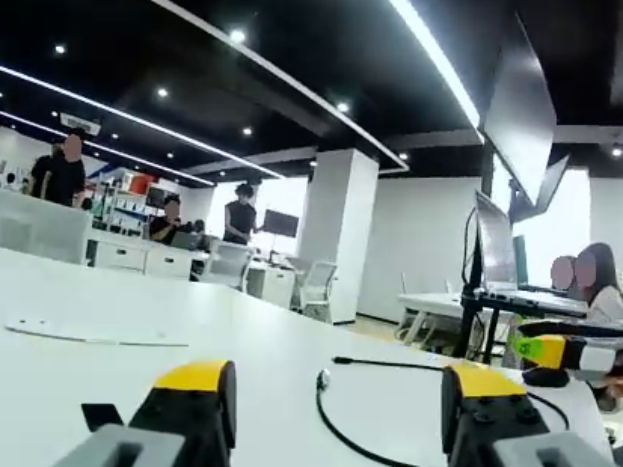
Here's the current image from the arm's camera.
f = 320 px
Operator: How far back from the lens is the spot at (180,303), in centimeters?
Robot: 71.5
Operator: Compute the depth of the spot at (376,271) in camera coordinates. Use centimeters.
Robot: 549.7
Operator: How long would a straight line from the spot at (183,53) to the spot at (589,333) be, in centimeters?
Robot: 396.5
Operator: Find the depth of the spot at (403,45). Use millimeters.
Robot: 2484
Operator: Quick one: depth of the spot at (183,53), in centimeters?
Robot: 302.3
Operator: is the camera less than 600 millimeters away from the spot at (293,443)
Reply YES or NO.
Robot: YES
